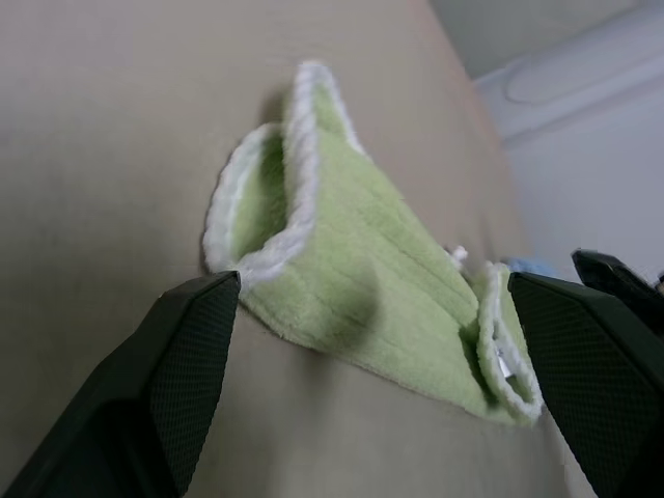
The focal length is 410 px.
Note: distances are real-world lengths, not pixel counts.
distance from the spot at pixel column 400, row 434 to the spot at pixel column 601, row 327 is roughly 0.136 m
From where the picture was taken, the spot at pixel column 537, row 367 is about 0.090 m away.
The estimated distance from the spot at pixel column 585, row 444 to the spot at pixel column 605, row 356 is 0.018 m.
The spot at pixel column 605, row 356 is at a depth of 0.067 m.
Looking through the camera, the spot at pixel column 601, row 327 is about 0.068 m away.
As for the spot at pixel column 400, row 434 and the spot at pixel column 44, row 398, the farther away is the spot at pixel column 400, row 434.
Relative to the camera, the spot at pixel column 51, row 246 sits at a depth of 0.090 m.
As the crow flies, the spot at pixel column 537, row 367 to the spot at pixel column 51, row 246 is 0.111 m.
